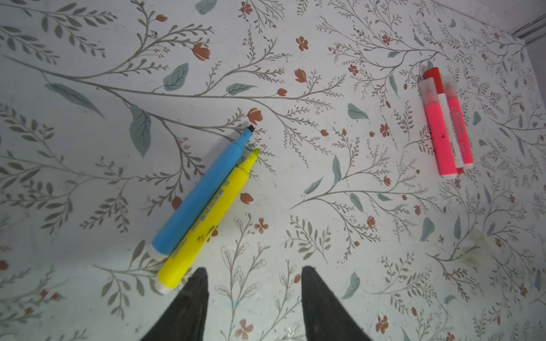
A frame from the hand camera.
To push the yellow pen near (179, 262) off the nearer of the photo's left and right edges, which side of it do I poke, right or left? Format: JSON
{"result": "right"}
To retreat from the yellow pen near (179, 262), should a gripper at the image's centre head right or left in the picture? Format: JSON
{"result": "right"}
